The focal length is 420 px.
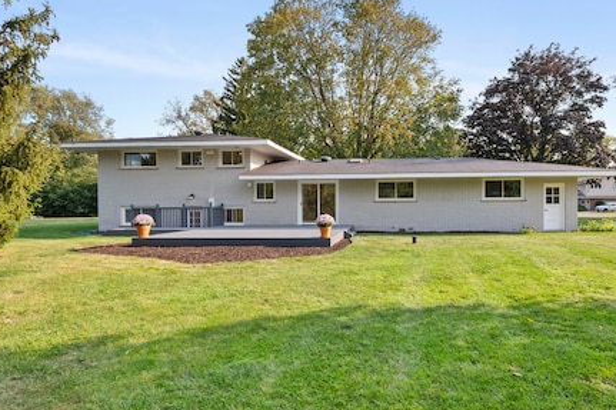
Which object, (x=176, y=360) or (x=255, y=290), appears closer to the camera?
(x=176, y=360)

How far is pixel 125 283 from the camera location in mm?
7034

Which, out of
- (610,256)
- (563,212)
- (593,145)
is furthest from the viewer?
(593,145)

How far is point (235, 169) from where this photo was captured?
17.9m

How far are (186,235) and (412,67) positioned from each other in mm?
21828

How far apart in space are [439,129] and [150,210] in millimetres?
20553

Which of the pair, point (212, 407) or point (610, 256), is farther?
point (610, 256)

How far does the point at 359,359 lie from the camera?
3576mm

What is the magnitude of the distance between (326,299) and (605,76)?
30576 mm

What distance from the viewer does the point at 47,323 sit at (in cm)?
521

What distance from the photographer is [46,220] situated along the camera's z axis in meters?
27.3

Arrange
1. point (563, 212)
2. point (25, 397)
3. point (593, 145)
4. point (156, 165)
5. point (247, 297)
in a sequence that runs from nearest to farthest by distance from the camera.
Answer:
point (25, 397) → point (247, 297) → point (563, 212) → point (156, 165) → point (593, 145)

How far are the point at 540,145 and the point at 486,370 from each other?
2876 centimetres

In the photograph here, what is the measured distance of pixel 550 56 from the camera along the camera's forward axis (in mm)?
27047

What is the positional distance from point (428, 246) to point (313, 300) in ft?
20.3

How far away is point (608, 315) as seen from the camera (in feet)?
14.2

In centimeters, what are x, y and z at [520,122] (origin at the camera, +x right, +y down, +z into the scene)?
(1473, -576, 2701)

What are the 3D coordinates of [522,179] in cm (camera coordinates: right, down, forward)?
(838, -102, 1522)

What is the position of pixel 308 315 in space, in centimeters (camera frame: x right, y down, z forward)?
(3, 131, 500)

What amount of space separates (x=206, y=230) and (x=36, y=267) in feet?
19.6

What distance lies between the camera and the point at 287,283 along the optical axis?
672cm

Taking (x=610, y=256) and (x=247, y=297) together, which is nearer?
(x=247, y=297)

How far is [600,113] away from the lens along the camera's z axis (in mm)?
26476
